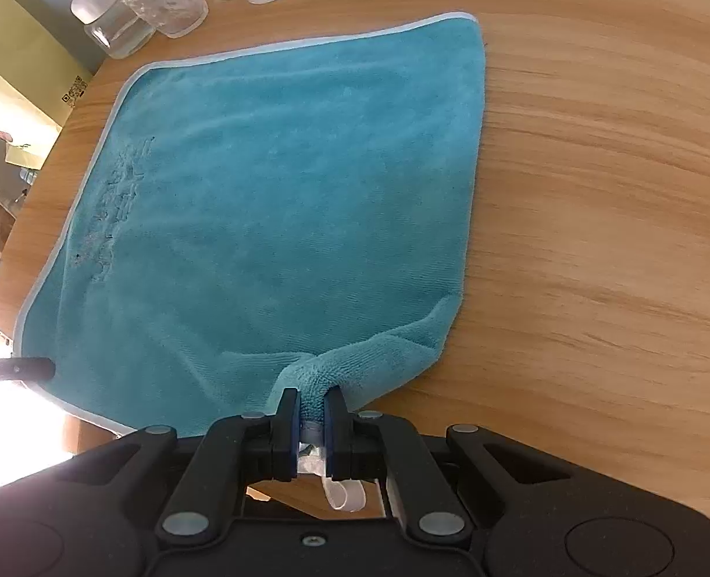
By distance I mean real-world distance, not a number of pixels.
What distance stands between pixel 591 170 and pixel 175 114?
33.7 centimetres

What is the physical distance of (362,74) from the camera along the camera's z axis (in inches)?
11.53

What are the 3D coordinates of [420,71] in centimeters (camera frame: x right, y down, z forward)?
(4.8, -15.3, 27.7)

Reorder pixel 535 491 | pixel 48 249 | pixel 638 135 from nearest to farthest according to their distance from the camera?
pixel 535 491, pixel 638 135, pixel 48 249

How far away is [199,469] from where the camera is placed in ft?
0.228

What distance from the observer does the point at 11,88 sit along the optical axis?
1.240ft

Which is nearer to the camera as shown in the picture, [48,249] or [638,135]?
[638,135]

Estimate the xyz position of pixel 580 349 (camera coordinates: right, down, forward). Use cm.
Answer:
(11.5, 3.0, 19.9)

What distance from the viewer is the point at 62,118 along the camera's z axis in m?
0.455

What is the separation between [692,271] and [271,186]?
271 mm

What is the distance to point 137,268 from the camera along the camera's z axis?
0.995ft

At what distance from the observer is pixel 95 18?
364mm

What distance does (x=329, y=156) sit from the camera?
0.280 m

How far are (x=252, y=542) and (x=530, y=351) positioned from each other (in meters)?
0.187

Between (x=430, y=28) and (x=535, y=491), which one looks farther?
(x=430, y=28)

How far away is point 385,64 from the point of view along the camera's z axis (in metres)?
0.290

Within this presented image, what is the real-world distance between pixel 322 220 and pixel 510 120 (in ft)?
0.451

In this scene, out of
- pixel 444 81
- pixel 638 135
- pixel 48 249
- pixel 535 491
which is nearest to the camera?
pixel 535 491

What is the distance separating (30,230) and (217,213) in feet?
0.934

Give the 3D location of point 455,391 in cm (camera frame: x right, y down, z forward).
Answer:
(5.1, 5.2, 21.3)

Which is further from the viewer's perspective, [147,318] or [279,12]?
[279,12]

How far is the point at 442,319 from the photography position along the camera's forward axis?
0.713 ft

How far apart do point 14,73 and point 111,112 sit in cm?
19.1
